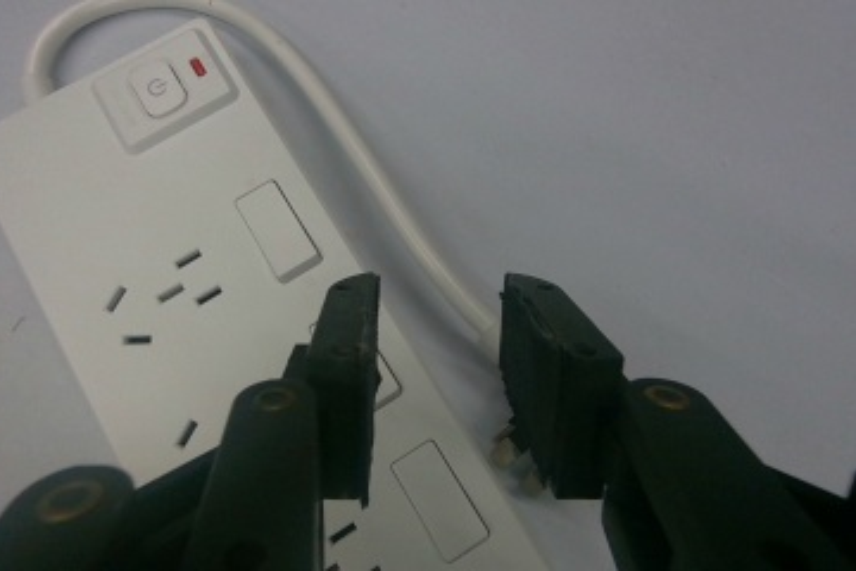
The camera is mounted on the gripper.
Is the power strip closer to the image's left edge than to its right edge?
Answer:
Yes
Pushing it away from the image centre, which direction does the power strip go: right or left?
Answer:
Left
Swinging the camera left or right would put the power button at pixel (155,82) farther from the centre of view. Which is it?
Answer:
Right
